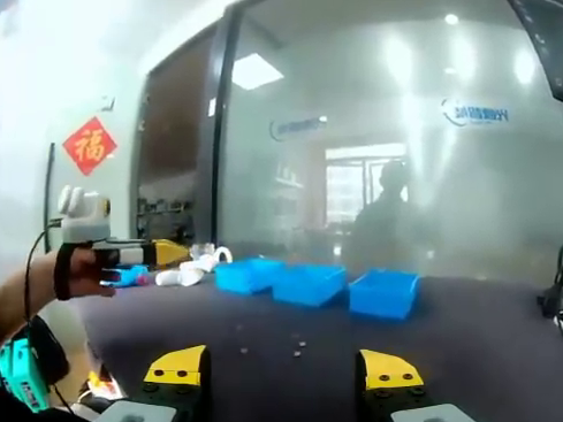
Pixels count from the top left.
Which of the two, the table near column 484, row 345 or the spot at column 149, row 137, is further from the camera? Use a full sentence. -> Of the table near column 484, row 345 and the spot at column 149, row 137, the more remote from the camera is the spot at column 149, row 137.
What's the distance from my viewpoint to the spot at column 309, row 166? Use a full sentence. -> The spot at column 309, row 166 appears at a camera distance of 34.0 inches.
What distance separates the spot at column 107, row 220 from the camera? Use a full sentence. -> From the viewpoint of this photo, the spot at column 107, row 220 is 10.3 inches away.
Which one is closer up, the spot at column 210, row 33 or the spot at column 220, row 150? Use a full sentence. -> In the comparison between the spot at column 210, row 33 and the spot at column 220, row 150, the closer to the camera is the spot at column 220, row 150.
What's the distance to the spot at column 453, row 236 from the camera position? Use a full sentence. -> The range from the camera to the spot at column 453, row 236 is 23.4 inches.
